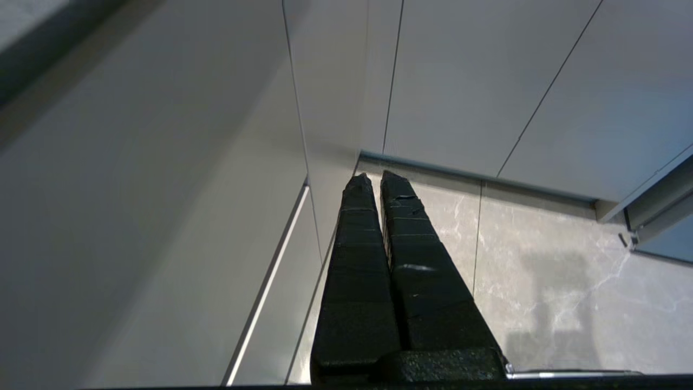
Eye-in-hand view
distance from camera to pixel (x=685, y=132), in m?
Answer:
Approx. 0.680 meters
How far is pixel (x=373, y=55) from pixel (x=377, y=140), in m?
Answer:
Approx. 0.245 meters
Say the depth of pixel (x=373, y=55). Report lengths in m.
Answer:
Approx. 0.711 meters
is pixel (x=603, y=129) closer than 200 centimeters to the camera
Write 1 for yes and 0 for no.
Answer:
1
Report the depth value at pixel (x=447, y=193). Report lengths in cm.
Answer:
Approx. 98.8 centimeters
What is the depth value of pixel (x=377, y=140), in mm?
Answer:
Approx. 911 millimeters
